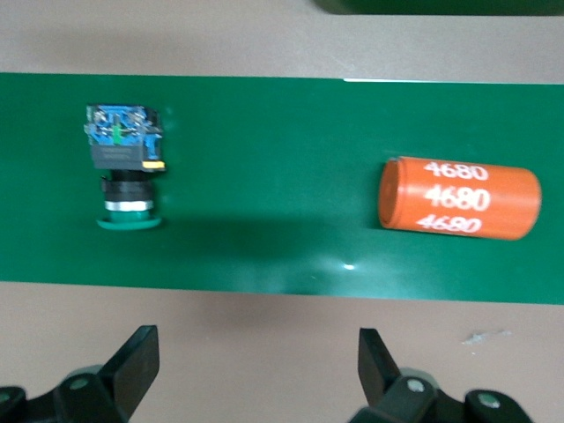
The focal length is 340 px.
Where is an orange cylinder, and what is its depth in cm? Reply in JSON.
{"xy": [427, 196], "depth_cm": 19.5}
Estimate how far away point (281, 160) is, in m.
0.23
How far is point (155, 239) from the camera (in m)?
0.24
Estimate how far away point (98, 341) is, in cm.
33.7
